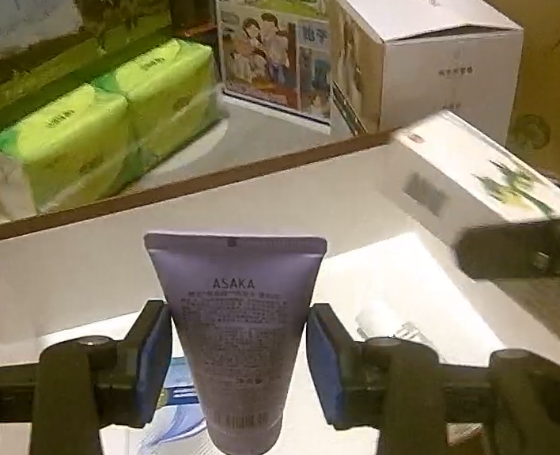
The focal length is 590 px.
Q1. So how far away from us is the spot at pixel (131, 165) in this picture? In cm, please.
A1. 58.9 centimetres

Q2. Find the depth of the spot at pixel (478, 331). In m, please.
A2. 0.443 metres

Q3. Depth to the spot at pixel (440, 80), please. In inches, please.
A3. 18.0 inches

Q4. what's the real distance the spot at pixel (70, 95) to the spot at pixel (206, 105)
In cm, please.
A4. 16.0 centimetres

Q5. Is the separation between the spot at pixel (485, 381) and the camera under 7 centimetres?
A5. No

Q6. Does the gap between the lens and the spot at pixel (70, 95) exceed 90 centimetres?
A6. No

